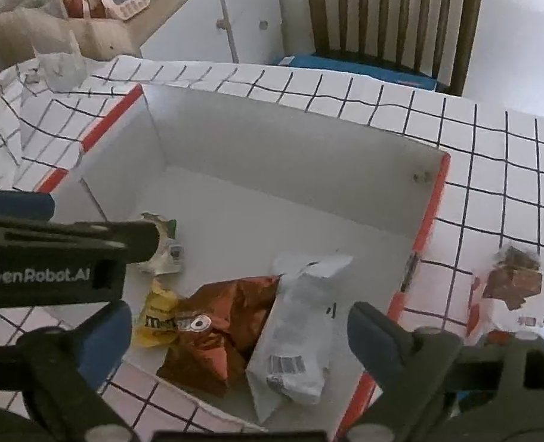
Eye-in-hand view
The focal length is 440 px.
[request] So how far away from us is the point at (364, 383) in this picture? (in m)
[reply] It's roughly 0.20 meters from the lens.
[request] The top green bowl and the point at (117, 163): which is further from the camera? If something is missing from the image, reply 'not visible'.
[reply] not visible
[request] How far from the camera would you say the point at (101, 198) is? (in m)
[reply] Approximately 0.37 meters.
